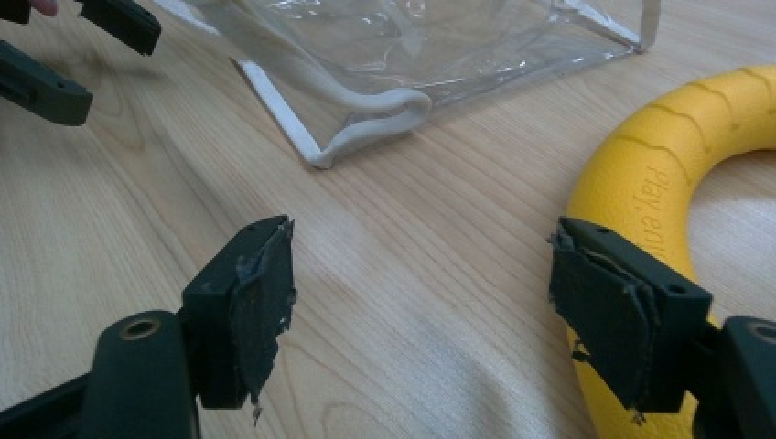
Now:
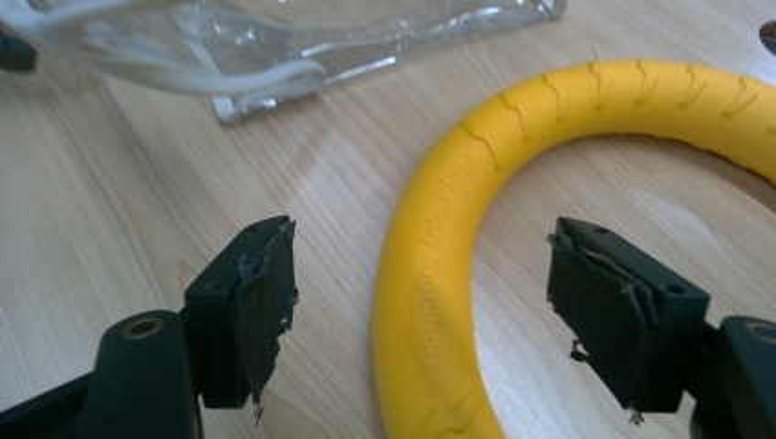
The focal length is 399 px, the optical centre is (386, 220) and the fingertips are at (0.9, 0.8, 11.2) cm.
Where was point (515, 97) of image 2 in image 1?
[678, 104]
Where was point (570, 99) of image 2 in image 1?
[740, 103]
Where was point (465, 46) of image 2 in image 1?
[559, 81]
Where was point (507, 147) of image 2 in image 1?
[691, 157]
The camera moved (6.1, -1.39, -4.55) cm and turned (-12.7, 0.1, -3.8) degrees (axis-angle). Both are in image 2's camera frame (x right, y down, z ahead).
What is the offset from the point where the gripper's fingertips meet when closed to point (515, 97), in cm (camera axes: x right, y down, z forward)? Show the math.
In image 1: (678, 104)
Lens distortion: small
Corrected for the turn = (678, 104) rotated by (12.7, -0.1, 3.8) degrees = (714, 22)
Disparity in x = 714 − 515 = 199 px
Pixels from centre = 714 − 386 = 328 px
Depth = (focal length × move right − pixels from centre × move ahead) ÷ disparity = (399 × 6.1 − 328 × (-4.55)) ÷ 199 = (2433.9 − (-1492.4)) ÷ 199 = 3926.3 ÷ 199 = 19.7 cm
Right of the camera = (x − centre x) × depth ÷ focal length = (515 − 386) × 19.7 ÷ 399 = 6.4 cm
Down from the camera = (y − centre y) × depth ÷ focal length = (97 − 220) × 19.7 ÷ 399 = -6.1 cm
Offset = (right, down, depth) − fingertips = (6.4, -6.1, 19.7) − (0.9, 0.8, 11.2) = (5.5, -6.9, 8.5) cm
Is that point where the fingertips would close? no
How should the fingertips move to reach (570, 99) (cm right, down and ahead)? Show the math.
In image 1: (740, 103)
Lens distortion: small
Corrected for the turn = (740, 103) rotated by (12.7, -0.1, 3.8) degrees = (781, 26)
Disparity in x = 781 − 570 = 211 px
Pixels from centre = 781 − 386 = 395 px
Depth = (focal length × move right − pixels from centre × move ahead) ÷ disparity = (399 × 6.1 − 395 × (-4.55)) ÷ 211 = (2433.9 − (-1797.25)) ÷ 211 = 4231.15 ÷ 211 = 20.1 cm
Right of the camera = (x − centre x) × depth ÷ focal length = (570 − 386) × 20.1 ÷ 399 = 9.3 cm
Down from the camera = (y − centre y) × depth ÷ focal length = (99 − 220) × 20.1 ÷ 399 = -6.1 cm
Offset = (right, down, depth) − fingertips = (9.3, -6.1, 20.1) − (0.9, 0.8, 11.2) = (8.4, -6.9, 8.9) cm
Is that point where the fingertips would close? no
